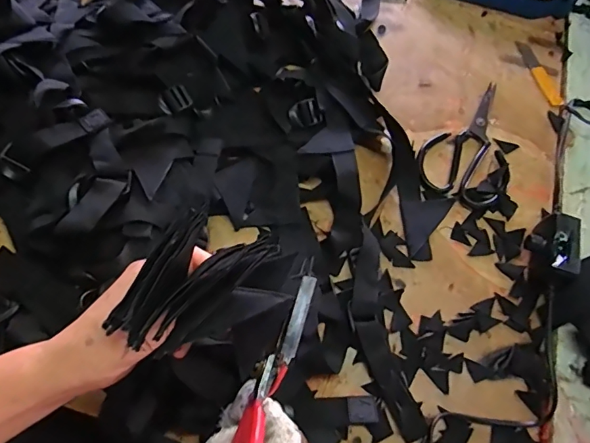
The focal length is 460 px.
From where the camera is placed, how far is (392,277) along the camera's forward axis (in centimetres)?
47.5

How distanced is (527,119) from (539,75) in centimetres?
7.4

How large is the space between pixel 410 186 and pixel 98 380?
1.197 ft

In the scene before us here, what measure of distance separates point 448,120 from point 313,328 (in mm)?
313

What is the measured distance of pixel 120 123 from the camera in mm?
476

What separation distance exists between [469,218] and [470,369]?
161 mm

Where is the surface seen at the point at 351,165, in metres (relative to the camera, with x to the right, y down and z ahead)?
(0.060, -0.060, 0.491)

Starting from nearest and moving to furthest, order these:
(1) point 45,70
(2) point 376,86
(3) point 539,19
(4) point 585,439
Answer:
1. (4) point 585,439
2. (1) point 45,70
3. (2) point 376,86
4. (3) point 539,19

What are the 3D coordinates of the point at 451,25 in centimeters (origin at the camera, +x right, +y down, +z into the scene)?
(21.2, -26.7, 62.6)

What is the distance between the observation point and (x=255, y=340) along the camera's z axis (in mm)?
327

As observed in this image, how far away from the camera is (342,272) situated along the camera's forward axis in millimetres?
474

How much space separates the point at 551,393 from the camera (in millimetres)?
422

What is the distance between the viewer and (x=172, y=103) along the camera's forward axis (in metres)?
0.498

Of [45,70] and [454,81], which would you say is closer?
[45,70]

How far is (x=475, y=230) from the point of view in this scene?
0.500 meters

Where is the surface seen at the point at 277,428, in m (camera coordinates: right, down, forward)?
(-0.012, 0.146, 0.326)

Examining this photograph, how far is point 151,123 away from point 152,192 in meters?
0.075

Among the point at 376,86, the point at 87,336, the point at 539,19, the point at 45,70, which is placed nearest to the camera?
the point at 87,336

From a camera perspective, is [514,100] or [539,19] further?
[539,19]

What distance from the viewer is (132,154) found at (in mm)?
454

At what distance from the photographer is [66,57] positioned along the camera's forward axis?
502mm

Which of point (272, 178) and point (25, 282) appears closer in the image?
point (25, 282)

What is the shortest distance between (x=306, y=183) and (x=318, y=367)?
0.655 ft
